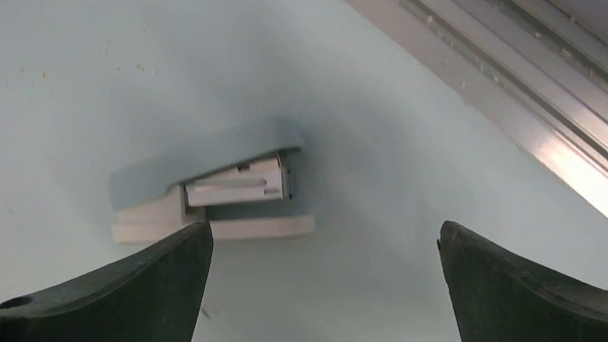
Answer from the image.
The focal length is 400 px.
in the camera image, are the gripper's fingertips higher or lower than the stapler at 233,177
lower
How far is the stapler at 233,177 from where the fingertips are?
approximately 68 mm
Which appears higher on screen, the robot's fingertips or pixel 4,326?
the robot's fingertips
